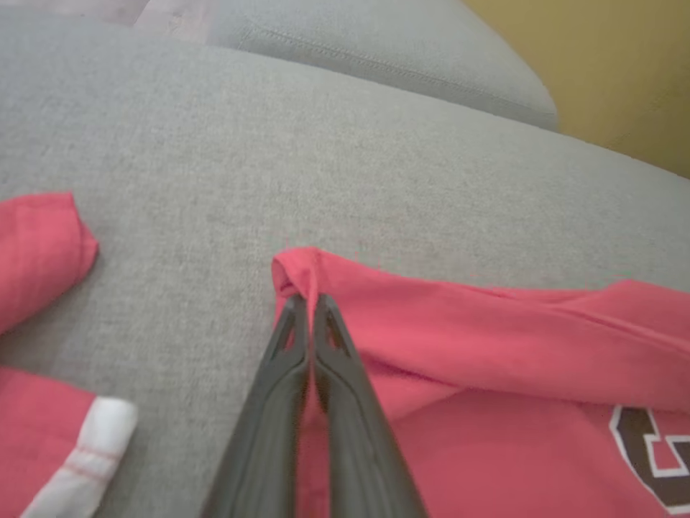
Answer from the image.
Between point <18, 359> and point <8, 62>, which is nearer the lens? Return JSON.
=> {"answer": "point <18, 359>"}
How far into the scene is point <648, 421>, counting from the camera? (in cm) Return JSON.
=> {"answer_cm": 15.3}
what depth is point <375, 314> at
(in cm) Return JSON.
=> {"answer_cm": 12.3}
I need the actual distance from point <648, 421> to point <375, 314>, not the on-screen one. (in cm) Return JSON.
=> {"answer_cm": 13.3}
